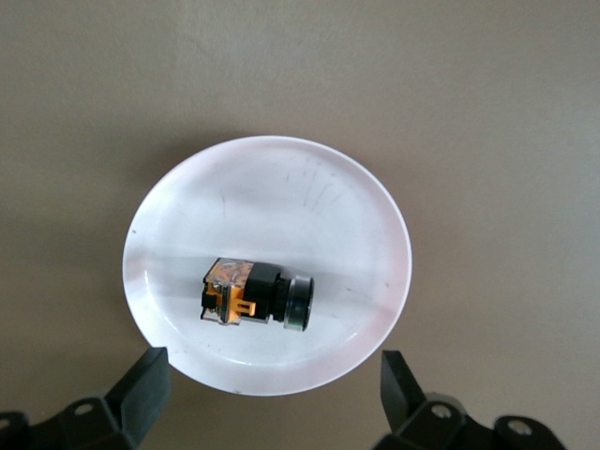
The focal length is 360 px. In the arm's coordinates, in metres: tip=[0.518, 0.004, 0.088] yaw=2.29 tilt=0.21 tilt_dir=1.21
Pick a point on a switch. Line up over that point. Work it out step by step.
Switch: pixel (255, 295)
Going straight down, the gripper lands at: (273, 296)
Offset right in the image ~ -0.011 m
Offset up in the image ~ 0.001 m
Image right, in the arm's axes = (cos(yaw), sin(yaw)) = (cos(2.29), sin(2.29)) = (-0.659, 0.752)
Image up, in the arm's axes = (-sin(yaw), cos(yaw)) = (-0.752, -0.659)
Move = offset right * image right + offset up * image up = -0.011 * (-0.659, 0.752) + 0.001 * (-0.752, -0.659) = (0.006, -0.009) m
Goal = tip + move = (0.518, 0.004) + (0.006, -0.009) = (0.524, -0.005) m
Distance to move = sqrt(0.006**2 + (-0.009)**2) = 0.011 m
Lined up already (within 0.02 m)? 0.011 < 0.02, so yes
